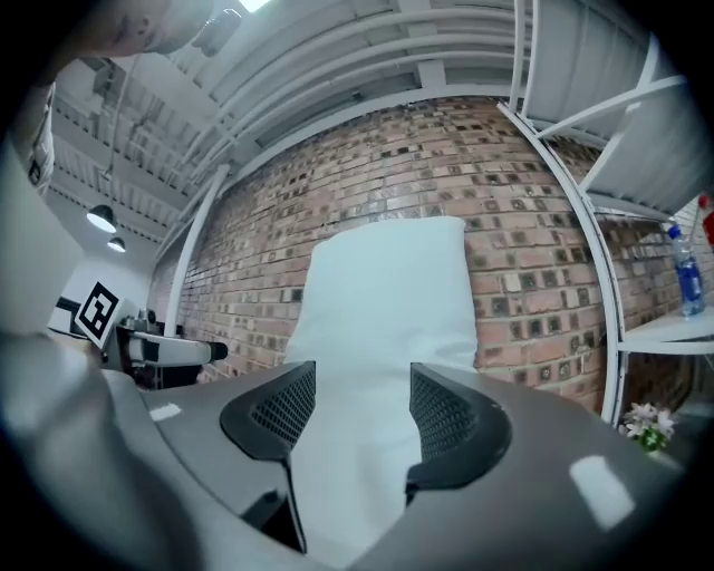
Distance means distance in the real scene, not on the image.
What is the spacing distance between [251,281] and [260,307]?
160 mm

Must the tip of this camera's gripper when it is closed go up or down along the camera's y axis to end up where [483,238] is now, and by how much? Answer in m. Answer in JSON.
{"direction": "up", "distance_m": 0.176}

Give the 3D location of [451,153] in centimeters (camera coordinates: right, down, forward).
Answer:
(36.3, -50.4, 51.7)

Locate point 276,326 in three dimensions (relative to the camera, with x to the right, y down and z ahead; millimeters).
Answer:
(-314, 170, 588)

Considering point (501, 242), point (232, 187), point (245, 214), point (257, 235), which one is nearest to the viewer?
point (501, 242)

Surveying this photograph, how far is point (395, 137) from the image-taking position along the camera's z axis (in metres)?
0.65

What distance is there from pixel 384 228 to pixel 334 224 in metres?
0.32

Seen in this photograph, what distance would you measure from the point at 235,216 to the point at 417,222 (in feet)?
4.19

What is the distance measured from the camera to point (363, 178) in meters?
0.63

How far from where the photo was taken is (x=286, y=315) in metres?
0.58

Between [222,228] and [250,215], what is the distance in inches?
16.39

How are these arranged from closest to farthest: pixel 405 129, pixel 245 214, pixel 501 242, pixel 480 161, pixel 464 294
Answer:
pixel 464 294
pixel 501 242
pixel 480 161
pixel 405 129
pixel 245 214

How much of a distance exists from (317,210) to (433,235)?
52.9 cm

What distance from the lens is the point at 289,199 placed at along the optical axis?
79.3 cm

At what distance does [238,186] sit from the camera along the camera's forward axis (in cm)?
122.8

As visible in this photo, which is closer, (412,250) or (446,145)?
(412,250)

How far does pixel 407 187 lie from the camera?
21.34 inches

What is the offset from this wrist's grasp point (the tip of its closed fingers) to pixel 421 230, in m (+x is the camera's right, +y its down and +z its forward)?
(0.138, -0.161, 0.229)

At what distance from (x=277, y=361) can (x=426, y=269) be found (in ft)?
1.91

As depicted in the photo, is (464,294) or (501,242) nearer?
(464,294)

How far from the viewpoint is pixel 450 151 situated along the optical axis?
52.1cm

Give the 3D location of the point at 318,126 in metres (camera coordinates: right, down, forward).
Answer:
(-0.303, -1.162, 0.976)

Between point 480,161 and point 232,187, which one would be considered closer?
point 480,161

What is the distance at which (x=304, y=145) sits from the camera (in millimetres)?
953

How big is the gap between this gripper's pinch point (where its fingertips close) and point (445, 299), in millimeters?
220

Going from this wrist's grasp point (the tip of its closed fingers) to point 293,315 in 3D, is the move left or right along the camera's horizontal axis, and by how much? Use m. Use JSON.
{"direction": "left", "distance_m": 0.224}

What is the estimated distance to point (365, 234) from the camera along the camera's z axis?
361 millimetres
